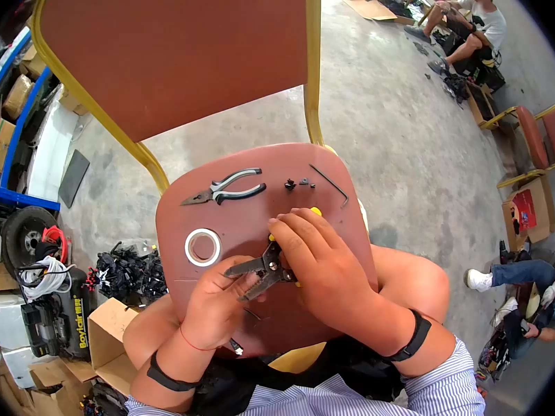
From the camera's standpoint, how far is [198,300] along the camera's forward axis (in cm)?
19.8

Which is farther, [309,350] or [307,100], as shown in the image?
[309,350]

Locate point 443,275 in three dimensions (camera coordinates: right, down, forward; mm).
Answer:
(293, 116, 275)

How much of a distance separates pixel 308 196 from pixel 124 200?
937 mm

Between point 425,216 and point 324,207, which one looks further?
point 425,216

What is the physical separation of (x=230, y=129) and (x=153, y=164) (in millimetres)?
534

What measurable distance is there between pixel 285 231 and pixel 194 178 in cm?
23.8

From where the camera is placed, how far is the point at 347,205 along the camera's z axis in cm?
36.5

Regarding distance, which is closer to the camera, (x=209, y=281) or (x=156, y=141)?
(x=209, y=281)

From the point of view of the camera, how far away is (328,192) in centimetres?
37.0

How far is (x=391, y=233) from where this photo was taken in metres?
0.80

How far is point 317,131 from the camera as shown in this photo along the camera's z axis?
1.443 feet

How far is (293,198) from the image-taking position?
1.217 ft

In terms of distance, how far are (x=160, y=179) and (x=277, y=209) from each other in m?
0.28

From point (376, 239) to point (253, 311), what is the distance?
2.089ft

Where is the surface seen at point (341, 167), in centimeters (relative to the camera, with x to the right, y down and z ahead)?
(11.9, -7.6, 37.9)

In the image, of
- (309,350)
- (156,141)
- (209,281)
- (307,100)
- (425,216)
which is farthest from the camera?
(156,141)

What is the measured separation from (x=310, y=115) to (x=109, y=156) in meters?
1.10

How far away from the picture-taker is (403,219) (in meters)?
0.81

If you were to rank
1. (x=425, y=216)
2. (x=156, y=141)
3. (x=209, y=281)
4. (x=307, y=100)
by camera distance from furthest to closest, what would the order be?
(x=156, y=141) → (x=425, y=216) → (x=307, y=100) → (x=209, y=281)

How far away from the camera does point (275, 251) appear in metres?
0.23

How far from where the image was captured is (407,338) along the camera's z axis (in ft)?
0.64

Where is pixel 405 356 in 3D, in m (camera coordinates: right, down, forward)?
(0.175, 0.197, 0.194)
